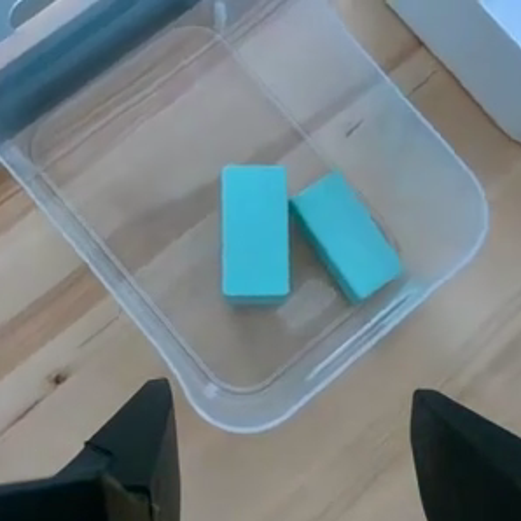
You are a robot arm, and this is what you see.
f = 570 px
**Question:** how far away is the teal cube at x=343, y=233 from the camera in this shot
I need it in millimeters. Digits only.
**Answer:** 276

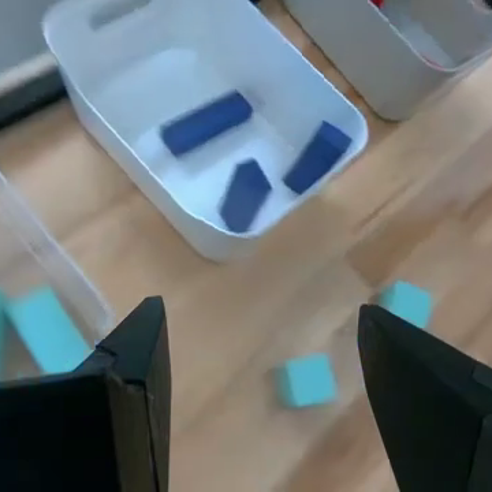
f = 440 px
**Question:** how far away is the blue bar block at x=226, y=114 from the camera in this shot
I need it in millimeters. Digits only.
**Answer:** 358

